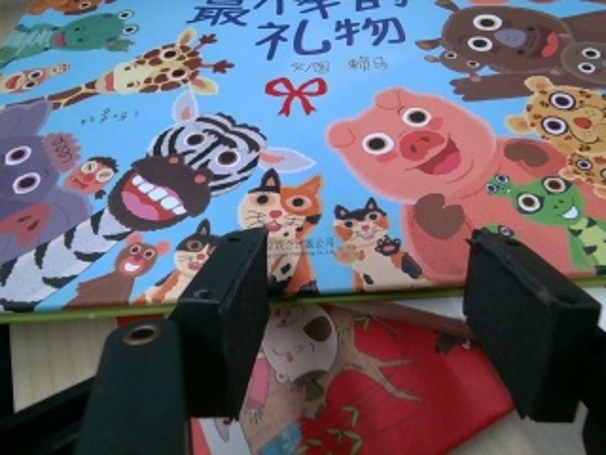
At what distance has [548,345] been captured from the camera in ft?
0.196

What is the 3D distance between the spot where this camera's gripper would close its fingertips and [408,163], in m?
0.030

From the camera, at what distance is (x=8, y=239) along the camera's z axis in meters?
0.114

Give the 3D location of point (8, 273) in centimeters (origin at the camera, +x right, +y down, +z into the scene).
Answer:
(-7.4, 1.2, 10.7)

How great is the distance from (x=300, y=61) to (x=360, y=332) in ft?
0.350

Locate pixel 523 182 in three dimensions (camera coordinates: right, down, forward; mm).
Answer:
(59, -12, 106)

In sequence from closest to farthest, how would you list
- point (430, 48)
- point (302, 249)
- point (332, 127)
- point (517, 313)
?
point (517, 313) < point (302, 249) < point (332, 127) < point (430, 48)

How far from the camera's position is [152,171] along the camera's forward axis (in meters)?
0.128

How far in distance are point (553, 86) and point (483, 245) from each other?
9.5 centimetres

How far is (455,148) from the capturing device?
12.0 cm

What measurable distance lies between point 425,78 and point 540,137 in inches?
1.88

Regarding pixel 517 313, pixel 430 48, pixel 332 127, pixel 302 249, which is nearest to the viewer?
pixel 517 313

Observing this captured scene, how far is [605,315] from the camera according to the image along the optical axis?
91 millimetres

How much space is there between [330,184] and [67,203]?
0.076 meters

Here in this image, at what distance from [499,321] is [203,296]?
0.053 m

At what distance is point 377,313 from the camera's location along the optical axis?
123mm

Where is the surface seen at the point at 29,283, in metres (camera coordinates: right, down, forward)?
(-0.067, 0.014, 0.105)

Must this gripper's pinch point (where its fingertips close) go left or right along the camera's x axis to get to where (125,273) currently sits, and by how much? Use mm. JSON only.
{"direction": "left", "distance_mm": 58}

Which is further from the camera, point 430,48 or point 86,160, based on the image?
point 430,48

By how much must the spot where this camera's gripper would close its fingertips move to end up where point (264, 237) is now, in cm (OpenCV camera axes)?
(-2.4, -0.4, -2.3)

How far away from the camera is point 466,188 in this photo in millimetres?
107

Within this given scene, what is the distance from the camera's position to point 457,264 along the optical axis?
0.305ft

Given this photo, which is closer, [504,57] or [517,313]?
[517,313]

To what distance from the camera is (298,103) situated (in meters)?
0.144

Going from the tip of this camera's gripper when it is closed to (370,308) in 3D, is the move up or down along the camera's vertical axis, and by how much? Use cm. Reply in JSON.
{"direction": "down", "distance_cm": 1.8}

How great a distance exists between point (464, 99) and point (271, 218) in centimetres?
8.1

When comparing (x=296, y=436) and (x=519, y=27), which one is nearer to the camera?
(x=296, y=436)
